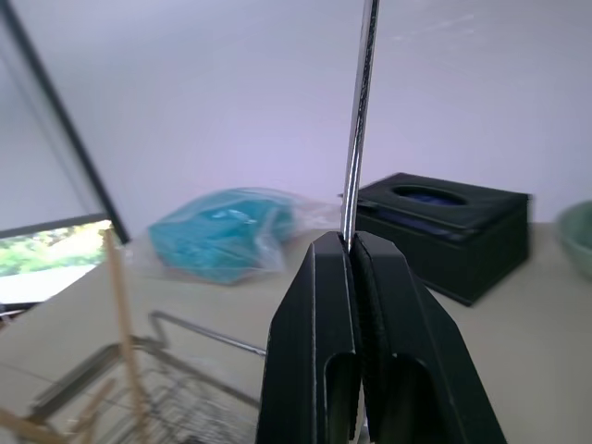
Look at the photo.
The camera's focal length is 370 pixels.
The distance from the camera to point x=339, y=236 comes out to 94 mm.
Point x=360, y=277 sits 76 mm from the camera.
Seen from the camera, point x=525, y=225 lies at a depth of 431 mm.
